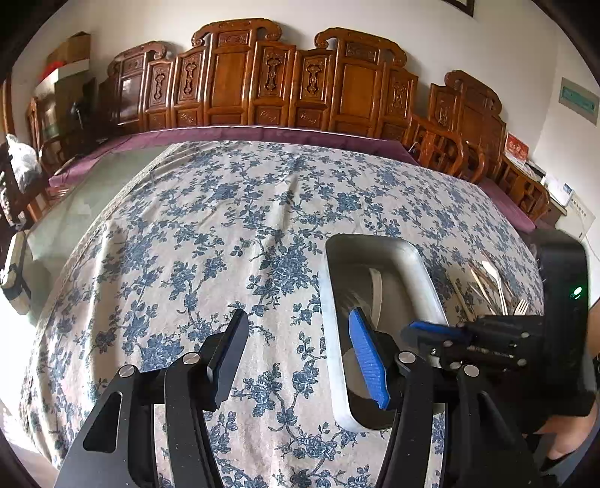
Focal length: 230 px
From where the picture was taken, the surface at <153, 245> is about 29.4 cm away.
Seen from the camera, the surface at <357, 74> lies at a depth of 93.6 cm.
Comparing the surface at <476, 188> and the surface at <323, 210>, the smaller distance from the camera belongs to the surface at <323, 210>.
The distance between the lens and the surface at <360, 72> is 92.7 cm.
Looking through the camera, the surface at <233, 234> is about 32.6 cm away.
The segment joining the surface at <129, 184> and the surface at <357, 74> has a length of 119.6 cm.
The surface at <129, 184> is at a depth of 40.6 cm.
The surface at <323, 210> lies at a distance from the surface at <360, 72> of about 109.8 cm.
